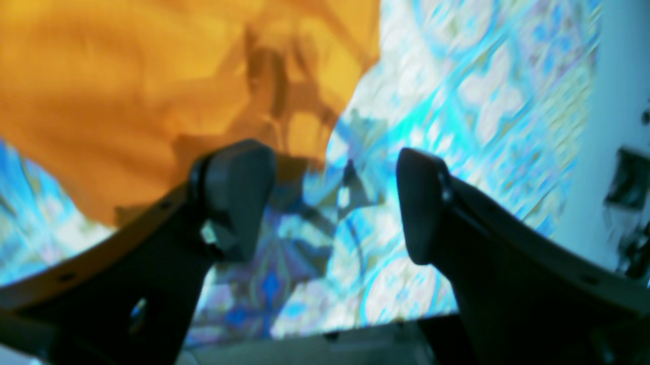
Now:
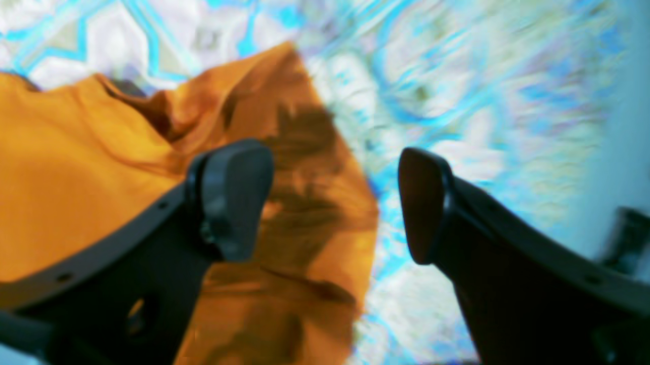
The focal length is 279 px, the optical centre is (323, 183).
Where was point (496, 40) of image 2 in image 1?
out of view
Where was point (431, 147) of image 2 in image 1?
[464, 71]
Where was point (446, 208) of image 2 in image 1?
on the gripper
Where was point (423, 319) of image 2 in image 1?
hidden
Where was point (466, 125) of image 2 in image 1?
[491, 51]
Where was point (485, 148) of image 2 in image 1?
[507, 75]
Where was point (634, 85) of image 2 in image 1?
[616, 25]
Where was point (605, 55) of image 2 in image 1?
out of view
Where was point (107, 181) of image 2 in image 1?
[172, 91]
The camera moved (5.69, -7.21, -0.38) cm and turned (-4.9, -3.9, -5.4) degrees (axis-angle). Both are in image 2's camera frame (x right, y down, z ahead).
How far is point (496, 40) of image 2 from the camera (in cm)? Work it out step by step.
In image 1: out of view, so can't triangulate
Depth ≈ 20.8 cm
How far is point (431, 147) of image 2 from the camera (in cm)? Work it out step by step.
In image 1: (464, 71)
Lens distortion: small
Corrected for the turn = (464, 71) rotated by (4.9, 3.9, 5.4) degrees = (507, 53)
Disparity in y = 53 - 147 = -94 px
Pixels from centre = 53 - 183 = -130 px
Depth = (focal length × move down - pixels from centre × move ahead) / disparity = (279 × (-7.21) - (-130) × (-0.38)) / (-94) = (-2011.59 - 49.4) / (-94) = -2060.99 / (-94) = 21.9 cm
